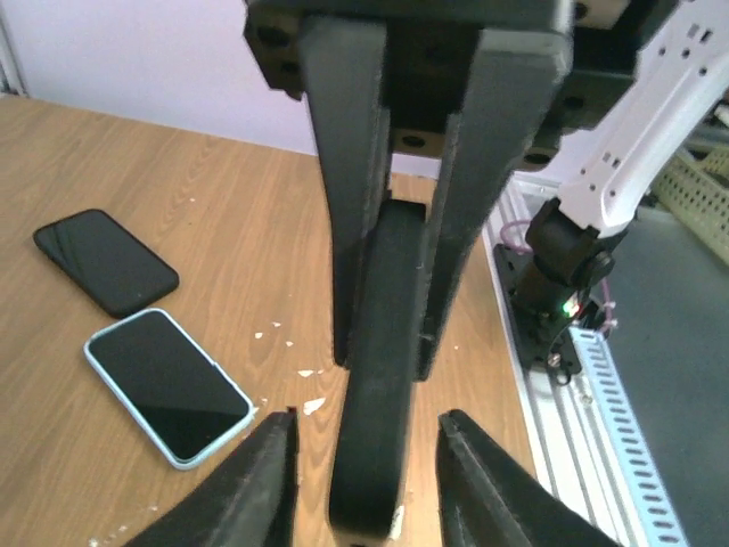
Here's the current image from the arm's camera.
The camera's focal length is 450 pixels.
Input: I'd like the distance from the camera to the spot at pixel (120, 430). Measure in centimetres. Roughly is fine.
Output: 35
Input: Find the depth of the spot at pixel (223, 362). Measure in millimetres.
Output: 412
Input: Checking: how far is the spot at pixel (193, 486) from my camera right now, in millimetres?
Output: 65
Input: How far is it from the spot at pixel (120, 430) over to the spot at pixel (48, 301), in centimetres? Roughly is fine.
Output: 16
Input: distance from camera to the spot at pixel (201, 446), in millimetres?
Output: 345
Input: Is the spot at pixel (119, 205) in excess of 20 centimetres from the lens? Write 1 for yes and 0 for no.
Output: 1
